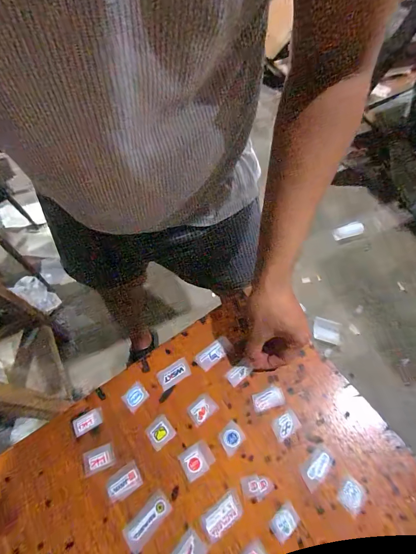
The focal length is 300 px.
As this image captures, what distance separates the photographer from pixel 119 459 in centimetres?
38.6

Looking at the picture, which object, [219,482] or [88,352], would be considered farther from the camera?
[88,352]

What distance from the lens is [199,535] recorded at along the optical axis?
34.7cm

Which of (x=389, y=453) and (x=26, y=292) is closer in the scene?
(x=389, y=453)

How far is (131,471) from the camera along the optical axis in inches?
14.87

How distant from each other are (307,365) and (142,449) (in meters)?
0.252

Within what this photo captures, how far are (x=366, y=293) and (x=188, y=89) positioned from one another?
1.359m

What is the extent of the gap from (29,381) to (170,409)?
2.410ft

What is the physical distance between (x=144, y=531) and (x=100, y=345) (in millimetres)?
1037

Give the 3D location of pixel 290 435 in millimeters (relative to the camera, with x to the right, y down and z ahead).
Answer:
(107, 207, 391)

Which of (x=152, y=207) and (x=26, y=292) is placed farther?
(x=26, y=292)

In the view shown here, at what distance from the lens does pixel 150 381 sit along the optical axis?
0.428 metres

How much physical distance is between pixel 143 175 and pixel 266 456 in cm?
37.7

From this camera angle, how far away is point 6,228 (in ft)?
4.987

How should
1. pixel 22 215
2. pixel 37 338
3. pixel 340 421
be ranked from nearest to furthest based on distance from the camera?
1. pixel 340 421
2. pixel 37 338
3. pixel 22 215

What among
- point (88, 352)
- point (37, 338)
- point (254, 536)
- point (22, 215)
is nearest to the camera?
point (254, 536)

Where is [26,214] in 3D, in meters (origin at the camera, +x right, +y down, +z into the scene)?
(-0.946, -0.327, 1.566)

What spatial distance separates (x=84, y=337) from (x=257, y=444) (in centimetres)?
108.8

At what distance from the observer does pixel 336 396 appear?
41.0 cm

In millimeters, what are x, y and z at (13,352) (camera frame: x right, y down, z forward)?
(-685, 268, 1061)

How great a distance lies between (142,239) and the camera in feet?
1.608

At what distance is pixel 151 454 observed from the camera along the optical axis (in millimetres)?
388

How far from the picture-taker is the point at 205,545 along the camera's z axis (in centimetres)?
34.2
